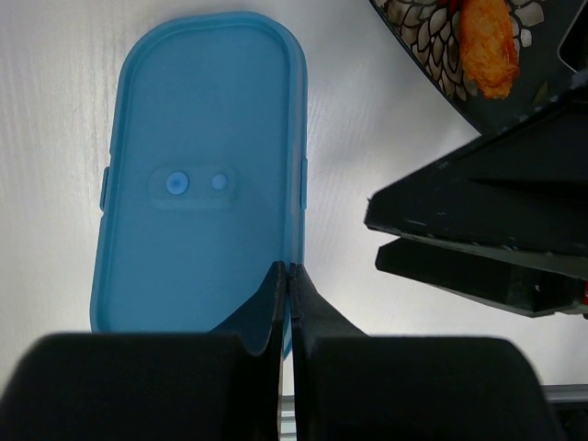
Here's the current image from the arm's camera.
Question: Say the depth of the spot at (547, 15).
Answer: 23 cm

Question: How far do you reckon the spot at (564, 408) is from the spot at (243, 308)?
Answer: 62 cm

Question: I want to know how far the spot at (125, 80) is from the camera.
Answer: 19 cm

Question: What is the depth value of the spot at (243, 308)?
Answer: 9 cm

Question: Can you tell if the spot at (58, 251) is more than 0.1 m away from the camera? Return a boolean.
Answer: true

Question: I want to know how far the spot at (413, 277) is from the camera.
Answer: 19 cm

